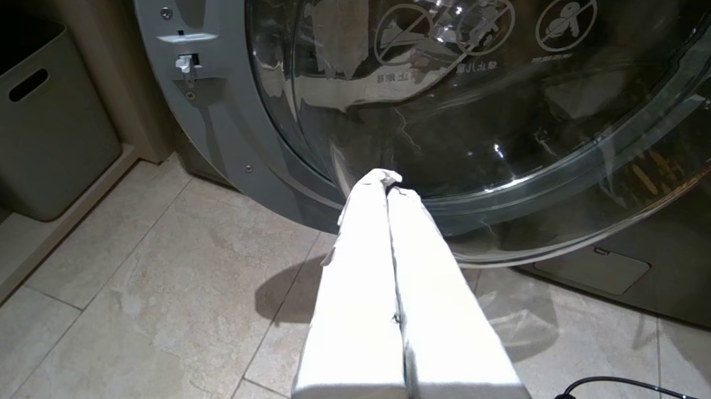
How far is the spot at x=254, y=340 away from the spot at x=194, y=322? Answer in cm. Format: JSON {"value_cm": 12.5}
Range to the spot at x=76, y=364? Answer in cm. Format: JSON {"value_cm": 76.3}
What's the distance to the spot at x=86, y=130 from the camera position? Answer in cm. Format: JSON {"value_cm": 91.1}
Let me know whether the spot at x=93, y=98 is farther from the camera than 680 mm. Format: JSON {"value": true}
